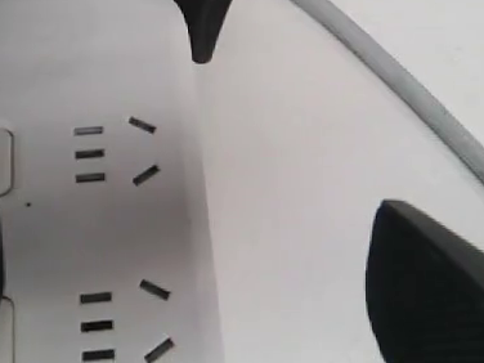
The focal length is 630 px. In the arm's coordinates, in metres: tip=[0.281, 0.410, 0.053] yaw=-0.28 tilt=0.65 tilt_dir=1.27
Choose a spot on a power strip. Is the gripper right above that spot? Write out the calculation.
Power strip: at (65, 86)
Where the gripper would land: (175, 283)
Offset right in the picture: about -0.030 m
Offset up in the picture: about 0.051 m
Picture right, in the arm's axes = (cos(yaw), sin(yaw)) = (cos(-0.28), sin(-0.28)) = (0.961, -0.276)
Picture up, in the arm's axes = (-sin(yaw), cos(yaw)) = (0.276, 0.961)
Move = offset right * picture right + offset up * picture up = -0.030 * (0.961, -0.276) + 0.051 * (0.276, 0.961) = (-0.015, 0.057) m
Target = tip + move = (0.281, 0.410) + (-0.015, 0.057) = (0.266, 0.467) m
Length of the move = sqrt((-0.015)^2 + 0.057^2) = 0.059 m
Lined up (within 0.02 m)? 0.059 >= 0.02, so no
